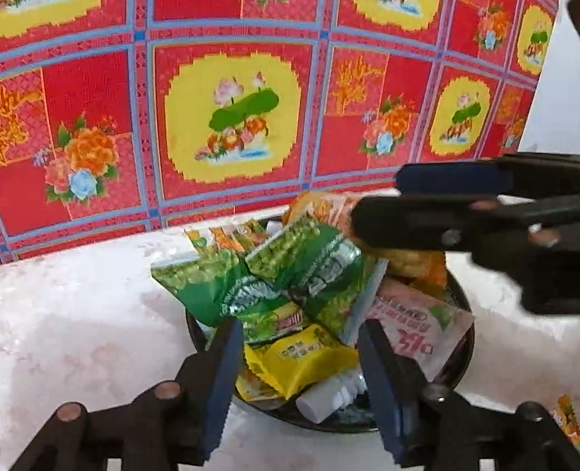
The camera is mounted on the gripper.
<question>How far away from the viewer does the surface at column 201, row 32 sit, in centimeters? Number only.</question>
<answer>20.7</answer>
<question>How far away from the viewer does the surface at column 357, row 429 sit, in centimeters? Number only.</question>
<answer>12.7</answer>
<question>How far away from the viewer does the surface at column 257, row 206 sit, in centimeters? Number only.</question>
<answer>32.1</answer>
